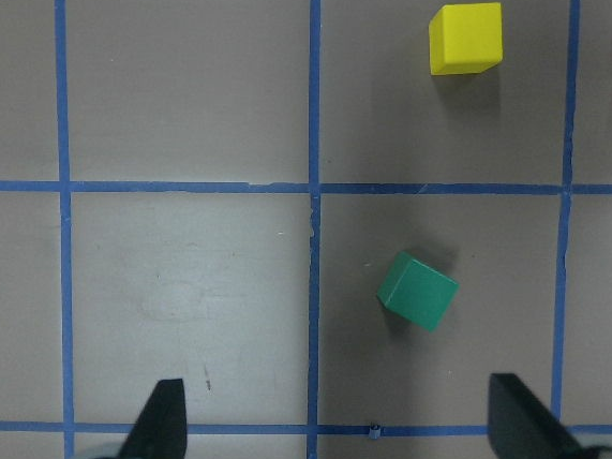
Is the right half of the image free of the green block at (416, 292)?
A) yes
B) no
B
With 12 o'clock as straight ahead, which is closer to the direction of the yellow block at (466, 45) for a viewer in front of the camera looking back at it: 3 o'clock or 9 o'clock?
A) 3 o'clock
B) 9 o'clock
B
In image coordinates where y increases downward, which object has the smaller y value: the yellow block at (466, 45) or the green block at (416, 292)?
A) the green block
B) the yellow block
B
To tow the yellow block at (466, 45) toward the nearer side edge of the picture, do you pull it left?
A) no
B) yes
A
